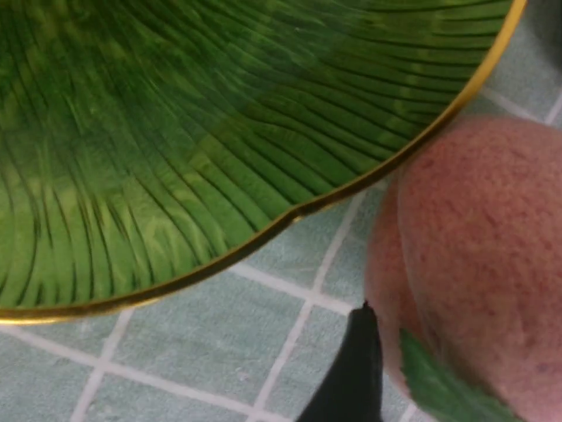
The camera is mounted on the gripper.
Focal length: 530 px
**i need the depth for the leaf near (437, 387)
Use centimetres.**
11.1

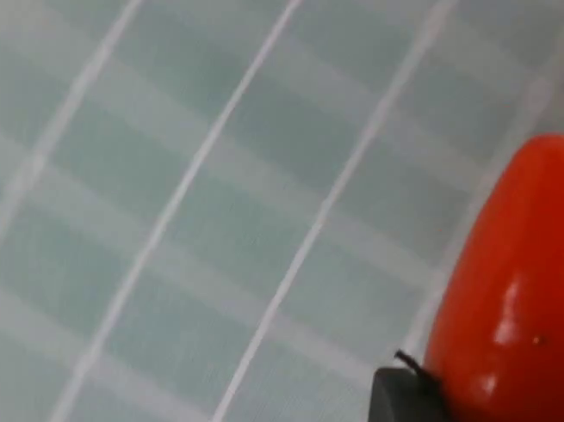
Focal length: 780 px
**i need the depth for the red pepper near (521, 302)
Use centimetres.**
10.1

